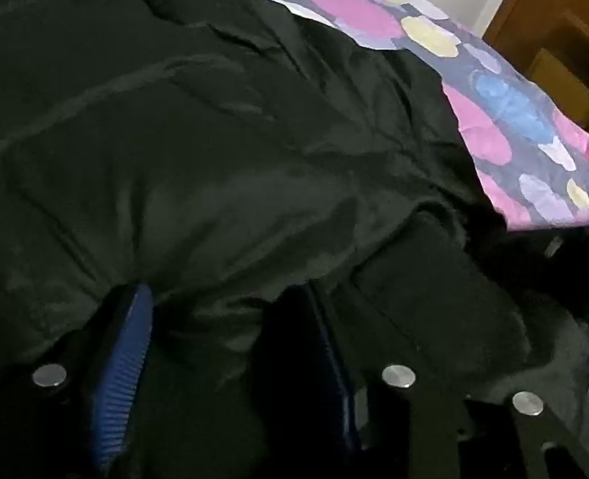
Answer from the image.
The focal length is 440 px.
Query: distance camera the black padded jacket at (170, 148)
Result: 135 millimeters
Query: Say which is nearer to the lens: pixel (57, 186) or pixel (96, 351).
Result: pixel (96, 351)
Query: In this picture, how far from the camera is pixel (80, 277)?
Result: 109 millimeters
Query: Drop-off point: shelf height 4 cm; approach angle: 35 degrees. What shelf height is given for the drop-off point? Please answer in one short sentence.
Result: The shelf height given for the drop-off point is 4 cm.
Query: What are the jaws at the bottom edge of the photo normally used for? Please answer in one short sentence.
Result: They are normally used for grasping and holding objects.
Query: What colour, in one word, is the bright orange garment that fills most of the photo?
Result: Black
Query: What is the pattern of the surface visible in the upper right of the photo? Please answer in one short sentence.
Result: It is a grey fabric covered with pink, white, blue and yellow patches.
